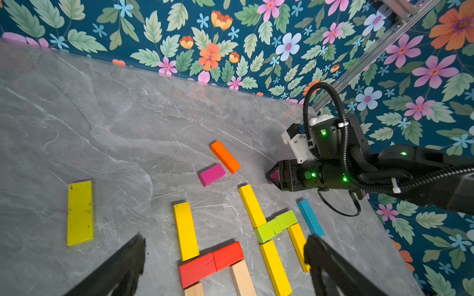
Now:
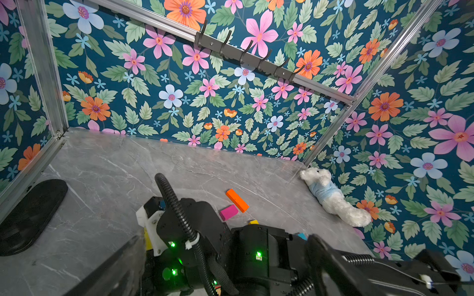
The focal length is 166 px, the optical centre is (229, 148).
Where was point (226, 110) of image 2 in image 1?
[215, 15]
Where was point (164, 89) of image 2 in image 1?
out of view
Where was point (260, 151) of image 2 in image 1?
[261, 90]
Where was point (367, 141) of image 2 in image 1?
[411, 81]
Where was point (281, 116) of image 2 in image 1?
[299, 35]
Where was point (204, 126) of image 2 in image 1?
[181, 43]
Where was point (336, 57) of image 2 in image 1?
out of view
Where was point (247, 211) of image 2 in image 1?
[238, 171]
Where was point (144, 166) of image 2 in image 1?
[78, 102]
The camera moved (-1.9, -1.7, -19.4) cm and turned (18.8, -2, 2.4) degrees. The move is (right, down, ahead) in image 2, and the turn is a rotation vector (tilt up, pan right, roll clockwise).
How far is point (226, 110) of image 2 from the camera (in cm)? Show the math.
In image 1: (215, 15)
Lens distortion: small, but non-square pixels can throw off triangulation
Estimated depth ~ 70.7 cm
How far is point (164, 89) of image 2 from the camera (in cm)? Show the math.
In image 1: out of view, so can't triangulate
Estimated depth ~ 59.9 cm
